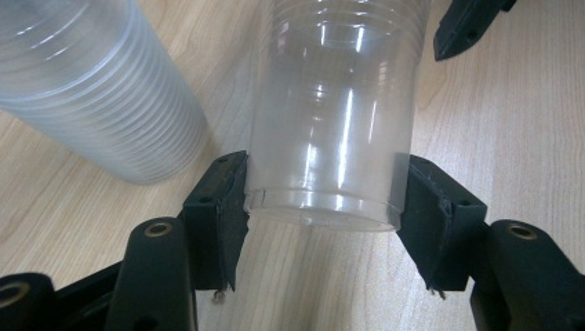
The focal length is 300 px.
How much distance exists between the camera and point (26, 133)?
8.28 inches

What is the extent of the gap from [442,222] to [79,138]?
146mm

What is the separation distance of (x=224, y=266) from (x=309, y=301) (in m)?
0.09

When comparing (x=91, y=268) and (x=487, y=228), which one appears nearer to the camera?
(x=487, y=228)

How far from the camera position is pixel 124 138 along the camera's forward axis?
0.14m

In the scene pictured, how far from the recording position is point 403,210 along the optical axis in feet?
0.29

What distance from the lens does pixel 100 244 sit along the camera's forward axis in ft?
0.57

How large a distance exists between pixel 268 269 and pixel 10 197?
17.4 centimetres

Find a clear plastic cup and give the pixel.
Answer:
[331,124]

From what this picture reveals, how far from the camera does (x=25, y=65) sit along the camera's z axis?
9.8cm

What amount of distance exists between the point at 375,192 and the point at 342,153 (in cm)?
1.4

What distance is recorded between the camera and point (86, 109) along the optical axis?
0.12 meters

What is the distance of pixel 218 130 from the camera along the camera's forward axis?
0.20 metres

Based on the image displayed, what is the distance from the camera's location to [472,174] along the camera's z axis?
17.7 cm

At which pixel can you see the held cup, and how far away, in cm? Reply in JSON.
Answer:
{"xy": [97, 88], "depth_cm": 11.5}

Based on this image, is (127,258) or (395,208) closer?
(127,258)

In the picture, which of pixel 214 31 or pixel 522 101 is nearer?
pixel 522 101

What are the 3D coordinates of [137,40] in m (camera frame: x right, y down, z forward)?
(-0.064, -0.051, 0.122)

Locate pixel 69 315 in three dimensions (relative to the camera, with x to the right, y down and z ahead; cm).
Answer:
(-4.5, 3.0, 6.1)
